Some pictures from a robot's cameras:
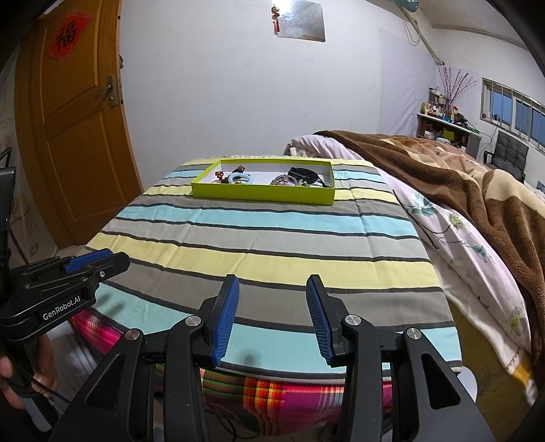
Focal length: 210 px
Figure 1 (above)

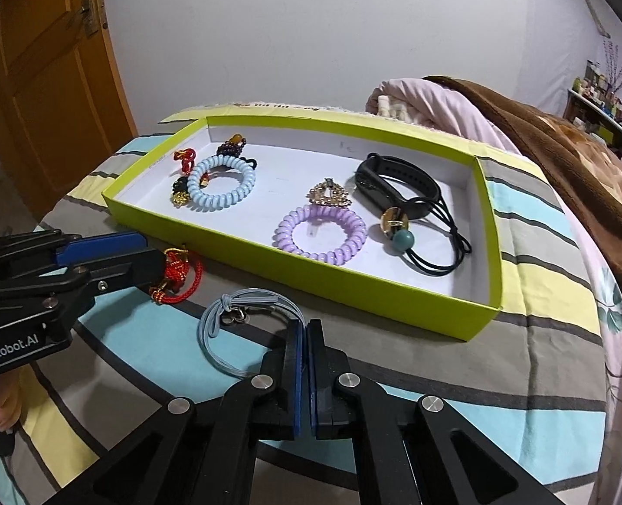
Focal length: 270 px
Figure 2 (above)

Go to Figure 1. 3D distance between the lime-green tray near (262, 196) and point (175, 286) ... 22 centimetres
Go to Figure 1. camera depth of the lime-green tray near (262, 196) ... 37 centimetres
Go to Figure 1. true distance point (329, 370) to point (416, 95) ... 260 centimetres
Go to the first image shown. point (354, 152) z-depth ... 68 centimetres
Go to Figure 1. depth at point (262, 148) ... 146 centimetres
